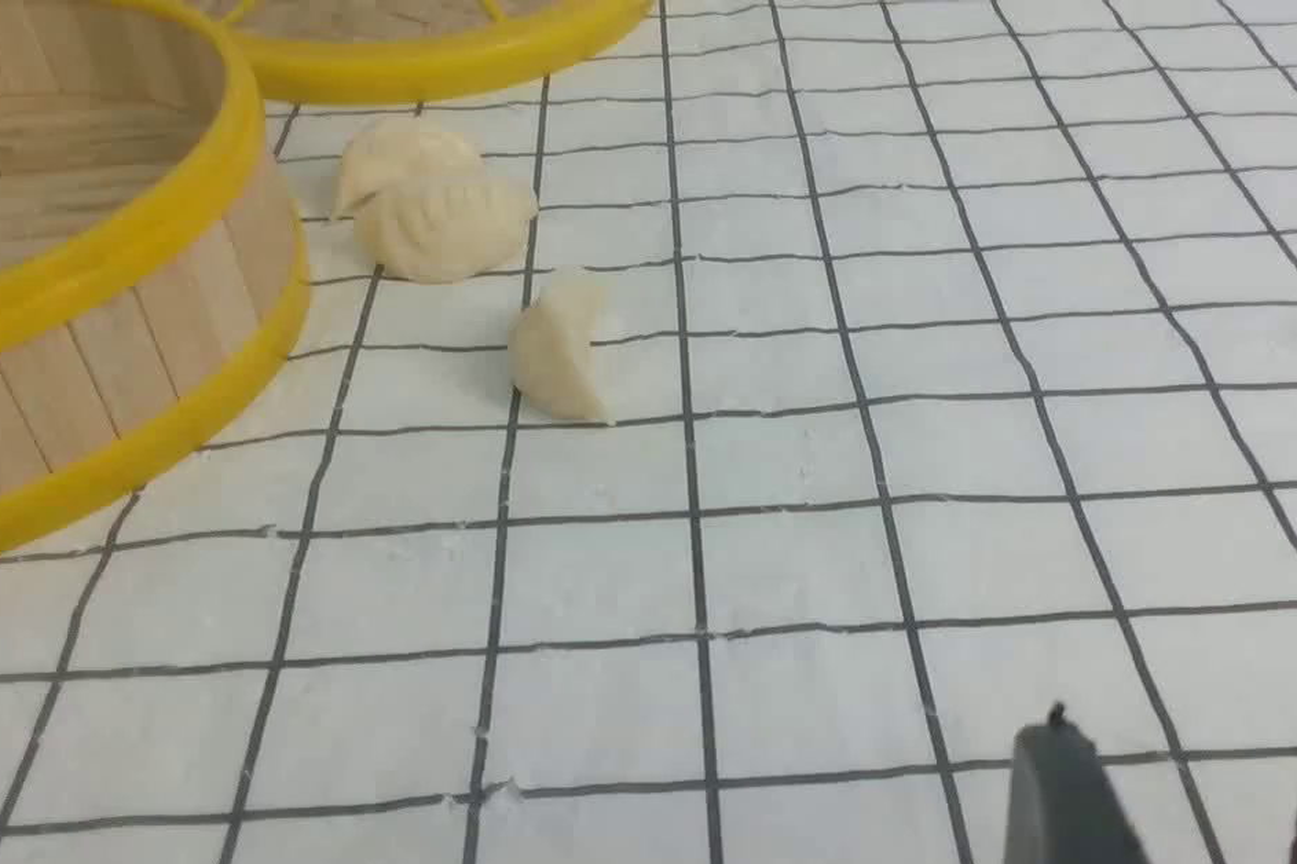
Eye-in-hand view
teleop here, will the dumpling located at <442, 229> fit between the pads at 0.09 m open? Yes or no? Yes.
